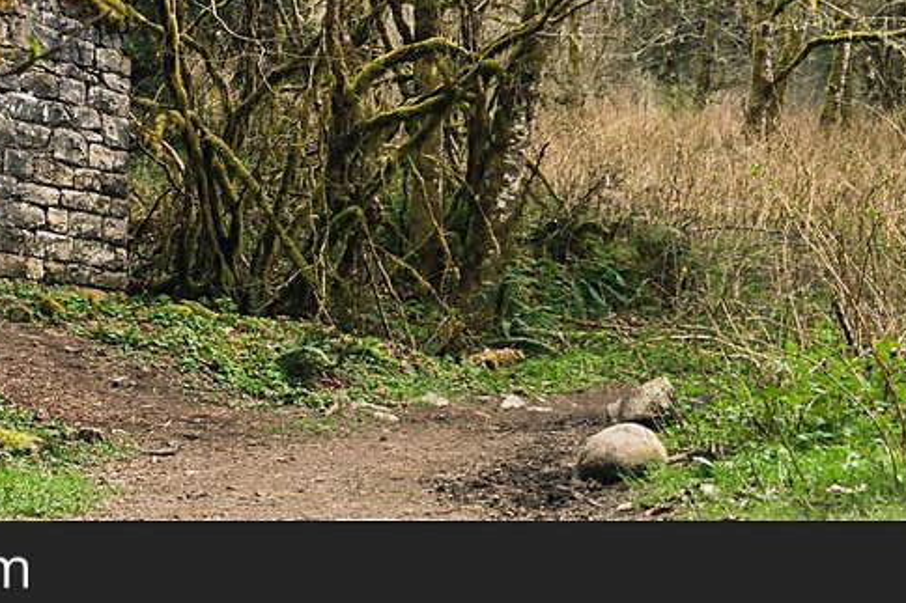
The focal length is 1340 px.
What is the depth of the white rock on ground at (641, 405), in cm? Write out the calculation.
Edge pixels: (607, 406), (675, 406)
Actual size ≈ 34.5 cm
Apparent size = 675 - 607 = 68 px
Depth = focal length · actual size / apparent size = 1340 · 34.5 / 68 = 679.9 cm
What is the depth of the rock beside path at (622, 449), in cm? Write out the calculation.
Edge pixels: (575, 469), (661, 439)
Actual size ≈ 39.7 cm
Apparent size = √((661 - 575)² + (469 - 439)²) = 91 px
Depth = focal length · actual size / apparent size = 1340 · 39.7 / 91 = 584.6 cm
